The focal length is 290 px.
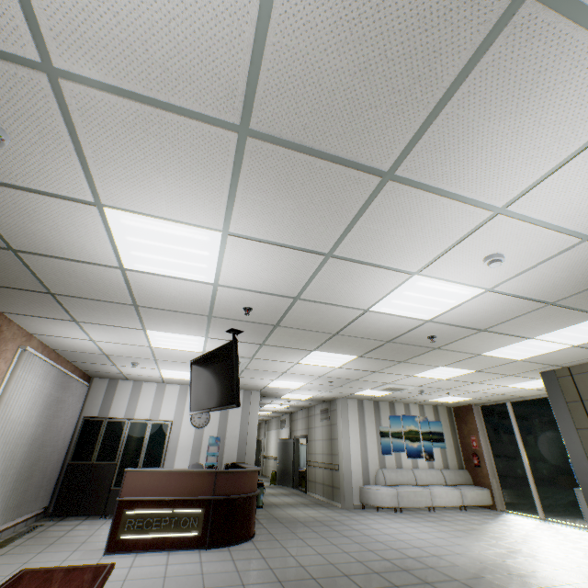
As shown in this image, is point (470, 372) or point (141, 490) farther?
point (470, 372)

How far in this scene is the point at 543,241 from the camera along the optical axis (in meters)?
2.60

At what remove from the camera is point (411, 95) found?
5.15 feet

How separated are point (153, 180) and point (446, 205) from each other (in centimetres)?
220

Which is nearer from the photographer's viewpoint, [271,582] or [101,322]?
[271,582]

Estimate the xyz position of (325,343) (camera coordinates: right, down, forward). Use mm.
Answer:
(566, 878, 5250)

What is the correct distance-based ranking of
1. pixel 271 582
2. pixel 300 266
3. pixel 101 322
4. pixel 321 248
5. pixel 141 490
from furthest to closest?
pixel 141 490 → pixel 101 322 → pixel 271 582 → pixel 300 266 → pixel 321 248

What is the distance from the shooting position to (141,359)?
21.7ft

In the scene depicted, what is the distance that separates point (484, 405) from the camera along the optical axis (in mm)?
10852

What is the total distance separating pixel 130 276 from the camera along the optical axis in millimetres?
3340

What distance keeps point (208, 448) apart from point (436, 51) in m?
9.84

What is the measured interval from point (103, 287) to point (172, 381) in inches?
238

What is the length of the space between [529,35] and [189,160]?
189cm

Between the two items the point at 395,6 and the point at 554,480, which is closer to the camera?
the point at 395,6

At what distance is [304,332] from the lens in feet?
15.7

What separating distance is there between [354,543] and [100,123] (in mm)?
7504

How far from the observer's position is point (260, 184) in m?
2.12

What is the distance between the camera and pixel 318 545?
18.3 feet

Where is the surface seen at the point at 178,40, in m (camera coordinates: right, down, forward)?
(-0.54, -1.19, 1.39)

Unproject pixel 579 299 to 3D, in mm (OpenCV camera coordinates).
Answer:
(3428, 61, 3533)

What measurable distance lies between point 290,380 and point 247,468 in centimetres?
243

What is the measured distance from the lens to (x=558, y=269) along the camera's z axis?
2.99 metres

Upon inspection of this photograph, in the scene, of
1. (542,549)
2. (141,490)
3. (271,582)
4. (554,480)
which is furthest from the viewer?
(554,480)
